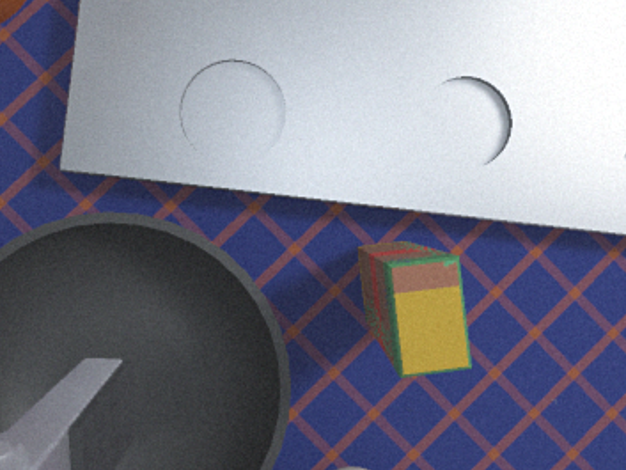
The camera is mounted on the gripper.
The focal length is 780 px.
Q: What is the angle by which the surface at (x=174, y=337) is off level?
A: 0°.
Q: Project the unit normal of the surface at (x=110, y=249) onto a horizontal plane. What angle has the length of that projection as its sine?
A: 47°.
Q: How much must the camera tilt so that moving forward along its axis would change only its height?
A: 2°.
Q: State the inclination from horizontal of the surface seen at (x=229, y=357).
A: 28°.
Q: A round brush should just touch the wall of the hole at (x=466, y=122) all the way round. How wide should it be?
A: 3 cm.
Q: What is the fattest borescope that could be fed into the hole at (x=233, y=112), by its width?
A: 3 cm.
